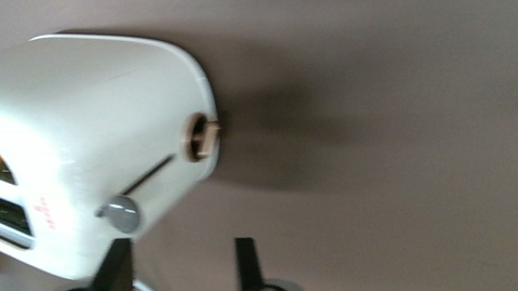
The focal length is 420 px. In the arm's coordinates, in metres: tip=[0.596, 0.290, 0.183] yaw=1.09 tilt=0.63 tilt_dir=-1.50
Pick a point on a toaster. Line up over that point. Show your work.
Toaster: pixel (67, 144)
Going straight down, the gripper lands at: (333, 85)
Error right in the image ≈ -0.107 m
Error up in the image ≈ -0.005 m
Image right, in the arm's axes = (cos(yaw), sin(yaw)) = (cos(1.09), sin(1.09)) = (0.462, 0.887)
Image up, in the arm's axes = (-sin(yaw), cos(yaw)) = (-0.887, 0.462)
Move = error right × image right + error up × image up = -0.107 × (0.462, 0.887) + (-0.005) × (-0.887, 0.462) = (-0.045, -0.097) m
New position = tip + move = (0.596, 0.290) + (-0.045, -0.097) = (0.551, 0.193) m
Distance to move = √((-0.045)² + (-0.097)²) = 0.107 m
Lined up already (within 0.02 m)? 0.107 ≥ 0.02, so no
